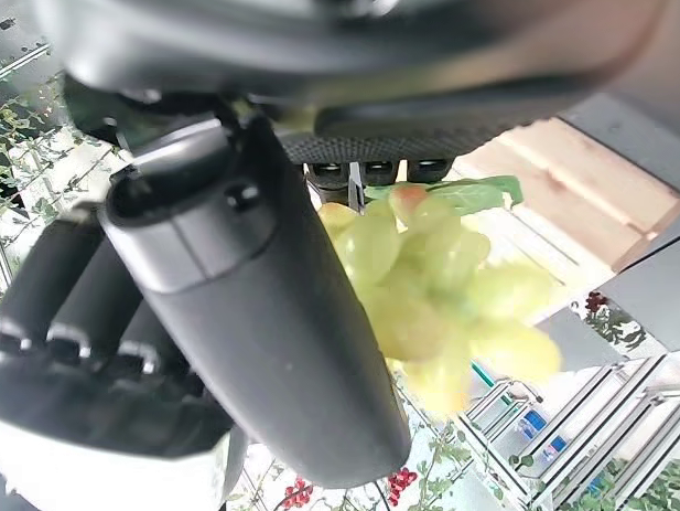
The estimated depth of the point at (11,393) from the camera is 9.0 centimetres.
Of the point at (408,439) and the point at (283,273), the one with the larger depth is the point at (408,439).
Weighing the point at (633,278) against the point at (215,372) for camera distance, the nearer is the point at (215,372).
